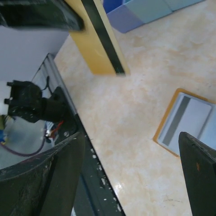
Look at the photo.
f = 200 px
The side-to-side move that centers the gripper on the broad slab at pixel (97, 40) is 3.3 centimeters left.
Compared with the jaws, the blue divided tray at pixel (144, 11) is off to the right.
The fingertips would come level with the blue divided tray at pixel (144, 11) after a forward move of 32.0 centimeters.
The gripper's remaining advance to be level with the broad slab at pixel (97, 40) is 8.6 centimeters.
